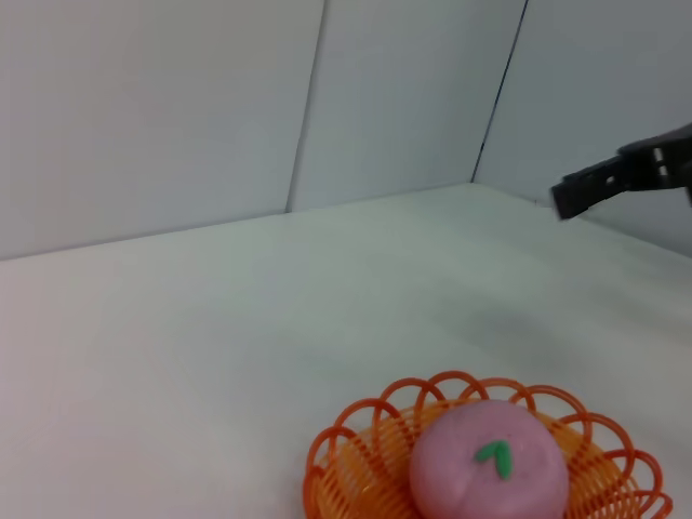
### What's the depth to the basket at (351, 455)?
About 289 millimeters.

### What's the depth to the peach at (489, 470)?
About 265 millimeters.

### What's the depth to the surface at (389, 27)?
About 646 millimeters.

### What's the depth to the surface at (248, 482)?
About 300 millimeters.

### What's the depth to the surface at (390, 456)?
About 304 millimeters.

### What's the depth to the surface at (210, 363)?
About 380 millimeters.

